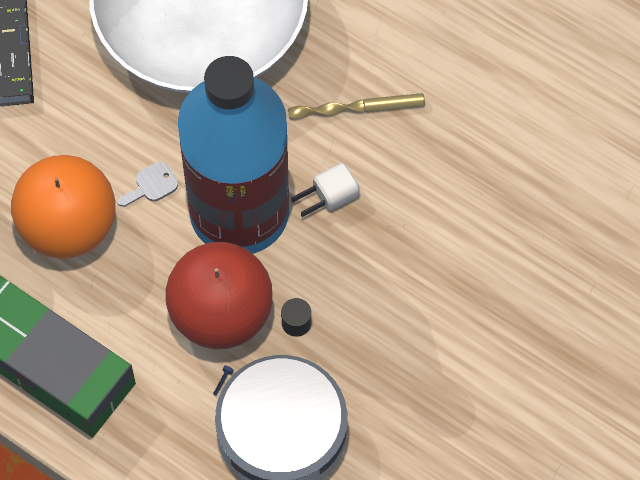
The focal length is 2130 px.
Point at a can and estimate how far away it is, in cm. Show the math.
Location: (281, 420)
Edges: (215, 417), (346, 417)
Size in pixels = 346 - 215 = 131 px
Real size ≈ 8.4 cm
Distance = focal length · real size / size in pixels = 2130 · 8.4 / 131 = 136.6 cm
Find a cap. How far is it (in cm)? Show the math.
Location: (296, 317)
Edges: (296, 298), (296, 336)
Size in pixels = 336 - 298 = 38 px
Real size ≈ 2.6 cm
Distance = focal length · real size / size in pixels = 2130 · 2.6 / 38 = 145.7 cm
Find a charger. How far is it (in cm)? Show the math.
Location: (331, 189)
Edges: (317, 176), (333, 209)
Size in pixels = √((333 - 317)² + (209 - 176)²) = 37 px
Real size ≈ 2.5 cm
Distance = focal length · real size / size in pixels = 2130 · 2.5 / 37 = 143.9 cm
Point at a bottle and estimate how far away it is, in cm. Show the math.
Location: (235, 157)
Edges: (182, 157), (287, 153)
Size in pixels = √((287 - 182)² + (157 - 153)²) = 105 px
Real size ≈ 6.7 cm
Distance = focal length · real size / size in pixels = 2130 · 6.7 / 105 = 135.9 cm
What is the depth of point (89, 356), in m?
1.38
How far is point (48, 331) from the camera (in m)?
1.38
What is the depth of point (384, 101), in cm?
148.5
